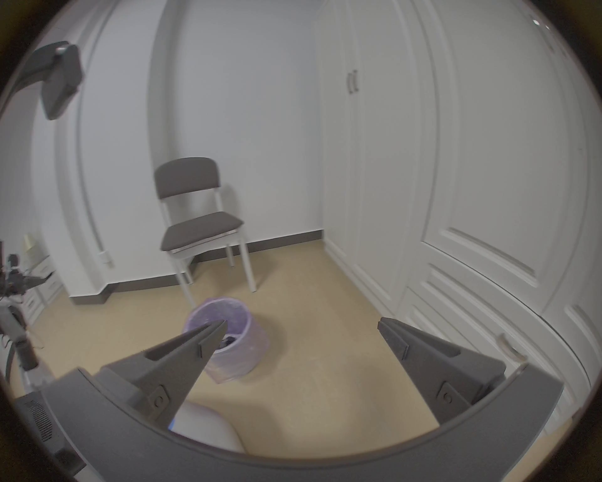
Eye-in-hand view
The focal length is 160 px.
What's the camera depth reading for the spot at pixel (226, 370)?
(A) 37.7cm (B) 22.3cm

(A)

Need the farther of the spot at pixel (340, 142) and the spot at pixel (277, 258) from the camera.
(A) the spot at pixel (340, 142) (B) the spot at pixel (277, 258)

(B)

What's the distance from my viewpoint to the spot at pixel (193, 215)?
(A) 72.8cm (B) 163.3cm (C) 109.0cm (D) 48.6cm

(C)

The spot at pixel (289, 391) is how far from the camera?
(A) 43.8cm (B) 10.6cm (C) 21.5cm

(A)

